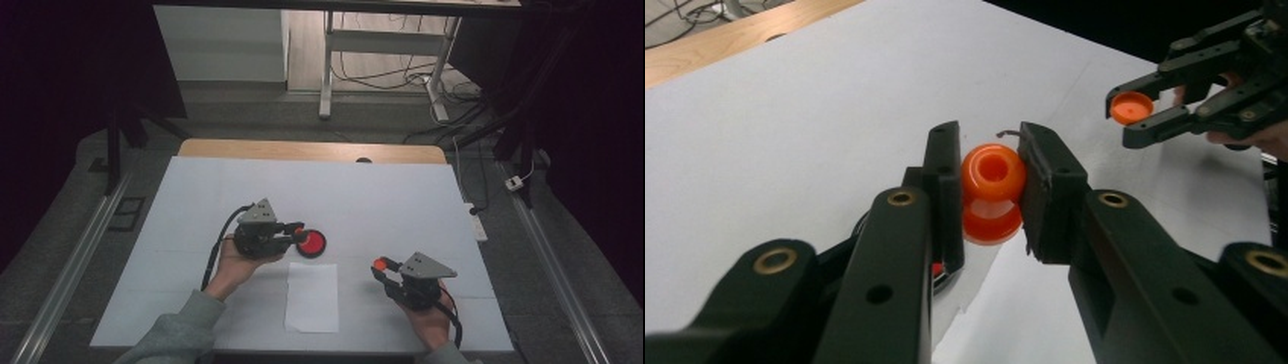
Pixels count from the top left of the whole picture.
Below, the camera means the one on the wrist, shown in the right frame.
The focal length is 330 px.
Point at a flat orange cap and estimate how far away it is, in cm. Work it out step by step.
Pixel: (1130, 108)
Endpoints: (1111, 116), (1149, 97)
Span in the image = √((1149 - 1111)² + (116 - 97)²) = 42 px
Real span ≈ 2.8 cm
Depth = focal length × real span / span in the image = 330 × 2.8 / 42 = 22.0 cm
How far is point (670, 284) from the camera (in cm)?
17.9
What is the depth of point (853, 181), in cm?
24.1
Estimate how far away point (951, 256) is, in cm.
8.2
